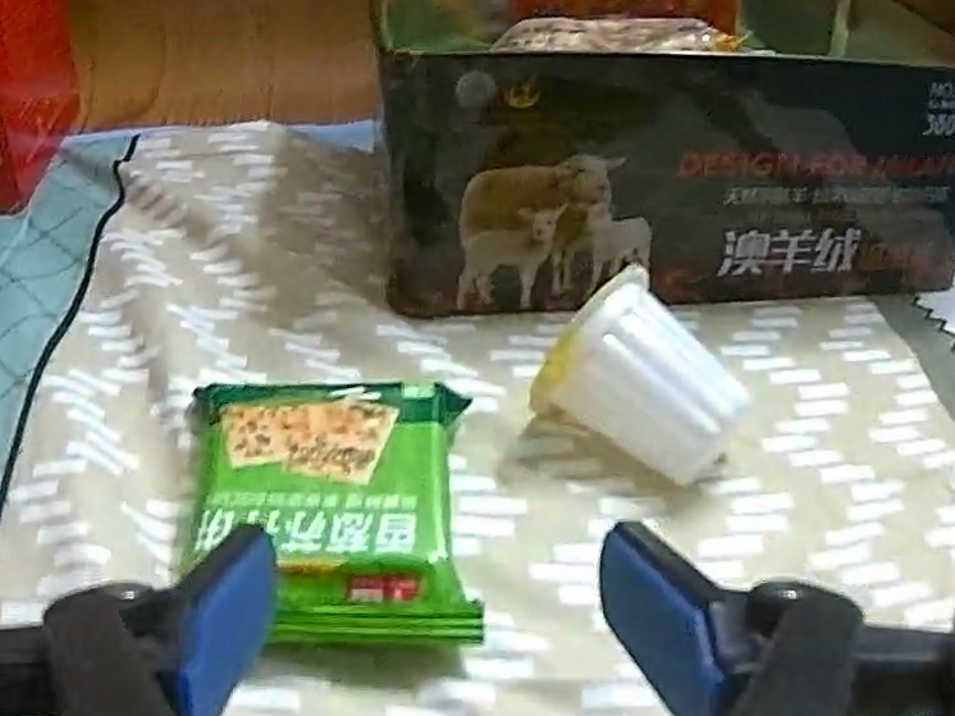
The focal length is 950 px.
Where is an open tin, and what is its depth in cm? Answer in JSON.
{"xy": [674, 160], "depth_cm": 27.3}
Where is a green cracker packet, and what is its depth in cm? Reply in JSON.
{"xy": [330, 512], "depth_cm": 20.5}
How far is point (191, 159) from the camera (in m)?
0.371
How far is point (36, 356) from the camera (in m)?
0.268
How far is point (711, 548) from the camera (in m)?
0.221
